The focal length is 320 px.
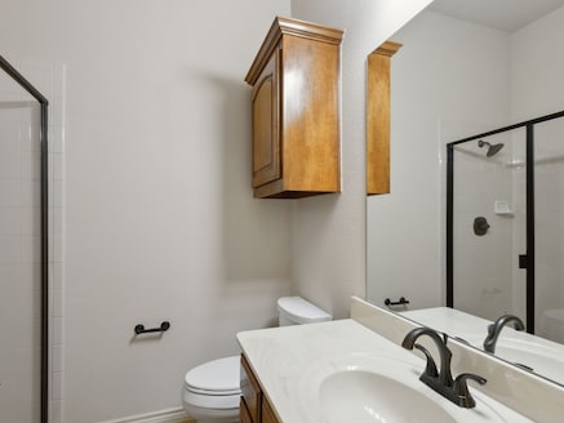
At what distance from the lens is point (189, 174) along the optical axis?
1876 millimetres

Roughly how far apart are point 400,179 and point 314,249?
2.40 ft

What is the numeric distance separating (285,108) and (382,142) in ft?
1.43

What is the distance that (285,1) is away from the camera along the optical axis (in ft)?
6.90

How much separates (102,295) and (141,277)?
0.21 meters

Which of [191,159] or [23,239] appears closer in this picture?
[23,239]

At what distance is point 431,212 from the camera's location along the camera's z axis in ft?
3.31

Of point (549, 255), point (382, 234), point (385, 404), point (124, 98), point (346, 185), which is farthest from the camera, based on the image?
point (124, 98)

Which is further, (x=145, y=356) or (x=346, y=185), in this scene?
(x=145, y=356)

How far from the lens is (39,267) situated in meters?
1.63

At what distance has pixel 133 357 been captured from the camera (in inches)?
69.6

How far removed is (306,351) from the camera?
38.8 inches

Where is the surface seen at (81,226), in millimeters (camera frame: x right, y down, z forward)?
(-1041, 81, 1703)

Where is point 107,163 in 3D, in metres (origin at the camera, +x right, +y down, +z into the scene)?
(-0.92, -0.25, 1.74)

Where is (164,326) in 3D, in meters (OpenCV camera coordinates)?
(-0.65, 0.64, 1.78)

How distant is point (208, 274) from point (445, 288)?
1332 mm

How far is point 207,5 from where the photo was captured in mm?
1931

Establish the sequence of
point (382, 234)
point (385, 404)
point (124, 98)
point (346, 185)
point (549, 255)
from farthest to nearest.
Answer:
point (124, 98)
point (346, 185)
point (382, 234)
point (385, 404)
point (549, 255)

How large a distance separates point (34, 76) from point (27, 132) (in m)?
0.30

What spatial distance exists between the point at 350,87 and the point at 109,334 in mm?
1744

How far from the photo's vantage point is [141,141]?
1.79 m

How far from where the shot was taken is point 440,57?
3.23 feet

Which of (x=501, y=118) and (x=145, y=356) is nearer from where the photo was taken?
(x=501, y=118)
